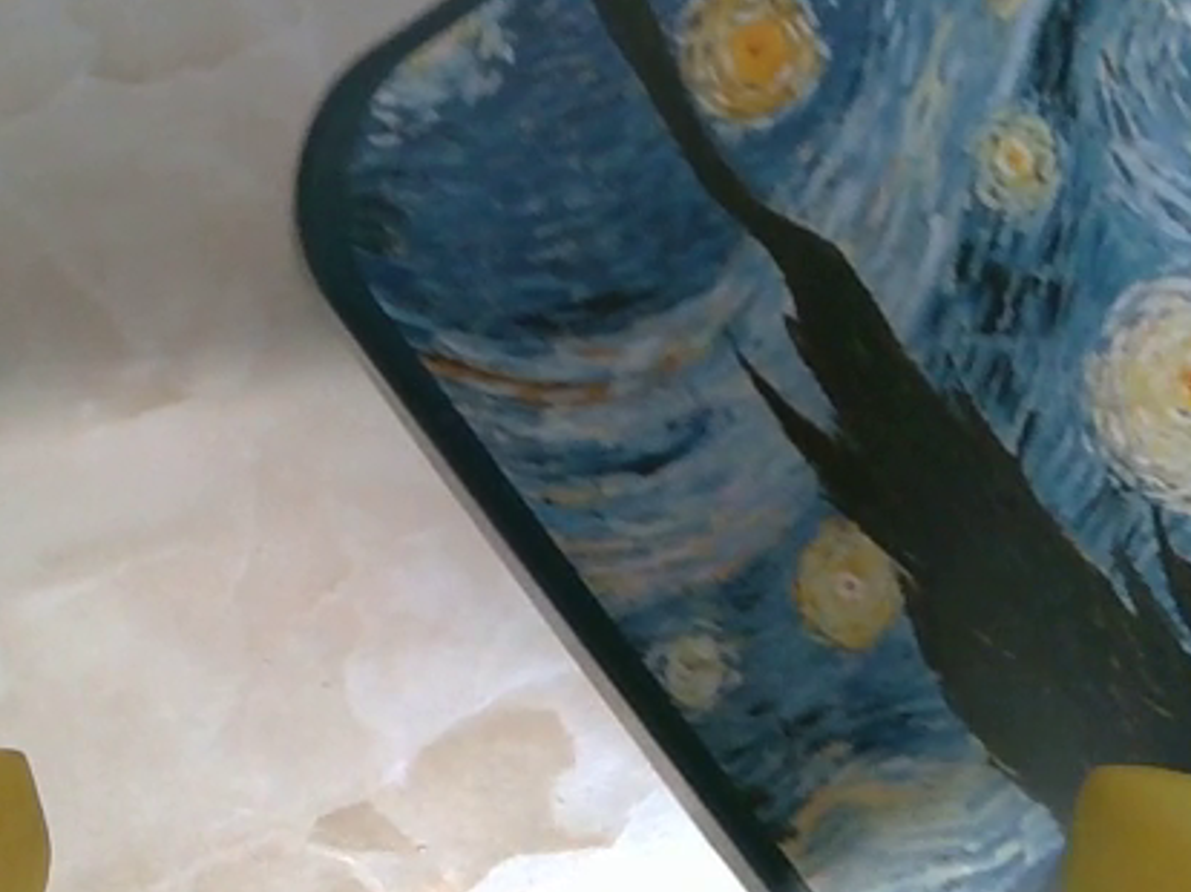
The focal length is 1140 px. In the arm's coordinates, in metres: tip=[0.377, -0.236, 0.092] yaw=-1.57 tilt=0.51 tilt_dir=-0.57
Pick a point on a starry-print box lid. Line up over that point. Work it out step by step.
Starry-print box lid: at (916, 257)
Going straight down, the gripper lands at: (406, 619)
Offset right in the image ≈ 0.035 m
Offset up in the image ≈ 0.047 m
Image right, in the arm's axes = (cos(yaw), sin(yaw)) = (cos(-1.57), sin(-1.57)) = (0.001, -1.000)
Image up, in the arm's axes = (-sin(yaw), cos(yaw)) = (1.000, 0.001)
Move = offset right × image right + offset up × image up = 0.035 × (0.001, -1.000) + 0.047 × (1.000, 0.001) = (0.047, -0.035) m
New position = tip + move = (0.377, -0.236) + (0.047, -0.035) = (0.424, -0.271) m
Distance to move = √(0.047² + (-0.035)²) = 0.059 m
Already lined up (within 0.02 m)? 0.059 ≥ 0.02, so no
